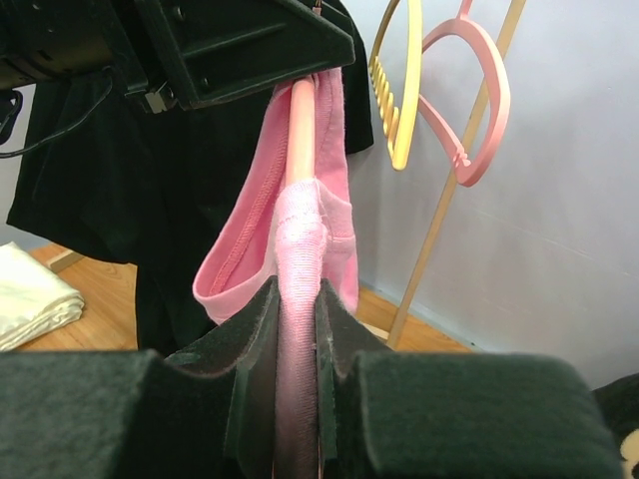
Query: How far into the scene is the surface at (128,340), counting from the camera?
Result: 59.5 centimeters.
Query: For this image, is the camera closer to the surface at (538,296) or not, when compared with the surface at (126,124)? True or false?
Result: False.
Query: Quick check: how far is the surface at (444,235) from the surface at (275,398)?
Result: 64.0 centimeters.
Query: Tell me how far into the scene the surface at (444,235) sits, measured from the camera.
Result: 70.0 centimeters.
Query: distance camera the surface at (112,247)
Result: 42.2 centimeters.
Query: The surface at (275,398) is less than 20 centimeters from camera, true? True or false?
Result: True.
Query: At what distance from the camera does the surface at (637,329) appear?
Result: 56.8 centimeters.
